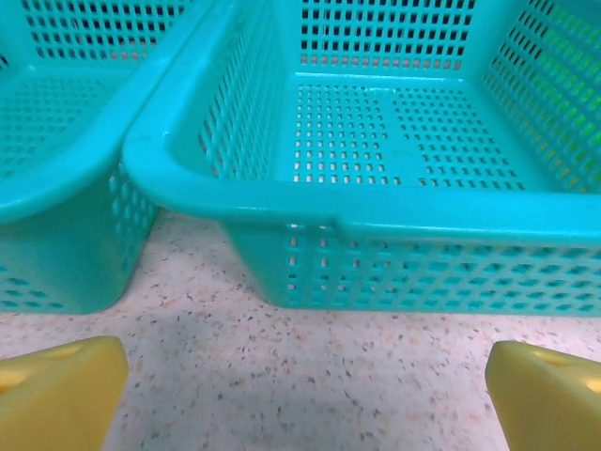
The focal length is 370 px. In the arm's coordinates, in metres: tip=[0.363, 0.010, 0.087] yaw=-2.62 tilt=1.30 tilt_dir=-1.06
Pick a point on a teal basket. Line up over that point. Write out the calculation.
Teal basket: at (377, 202)
Going straight down, the gripper lands at: (296, 449)
Offset right in the image ≈ 0.016 m
Offset up in the image ≈ 0.026 m
Image right, in the arm's axes = (cos(yaw), sin(yaw)) = (cos(-2.62), sin(-2.62)) = (-0.867, -0.498)
Image up, in the arm's axes = (-sin(yaw), cos(yaw)) = (0.498, -0.867)
Move = offset right × image right + offset up × image up = 0.016 × (-0.867, -0.498) + 0.026 × (0.498, -0.867) = (-0.001, -0.031) m
Target = tip + move = (0.363, 0.010) + (-0.001, -0.031) = (0.362, -0.021) m
Length of the move = √((-0.001)² + (-0.031)²) = 0.031 m
Lined up before the move (within 0.02 m)? 0.031 ≥ 0.02, so no
